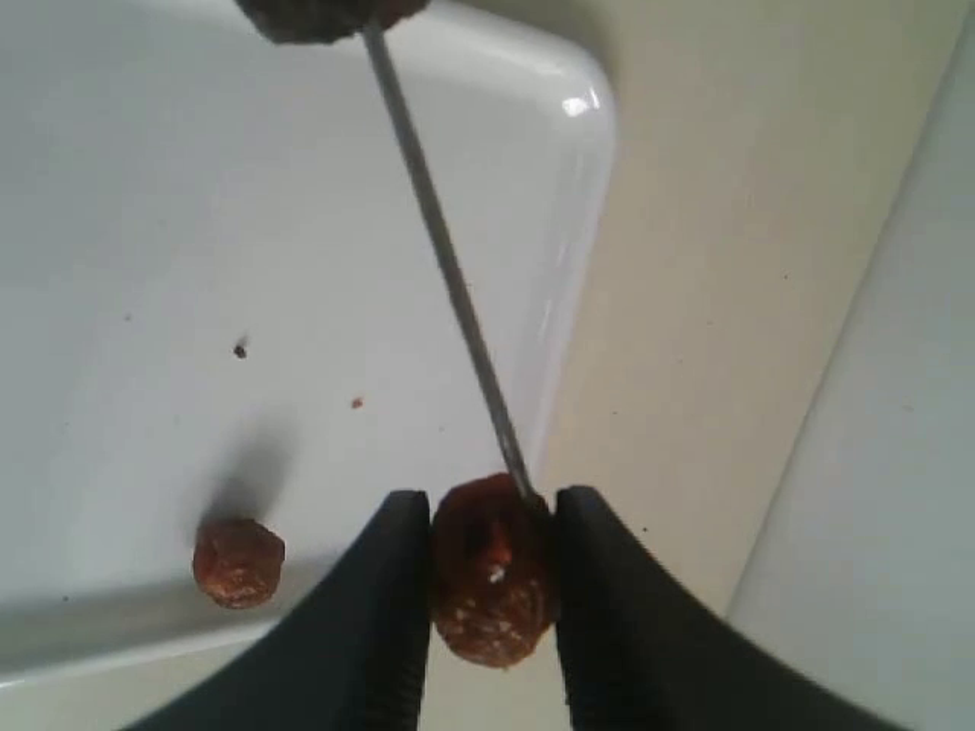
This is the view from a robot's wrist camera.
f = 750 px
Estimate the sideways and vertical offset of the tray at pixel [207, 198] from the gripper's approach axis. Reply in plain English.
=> Move 7.1 cm to the left and 3.9 cm up.
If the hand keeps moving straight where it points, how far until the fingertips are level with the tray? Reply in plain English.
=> Something like 9.2 cm.
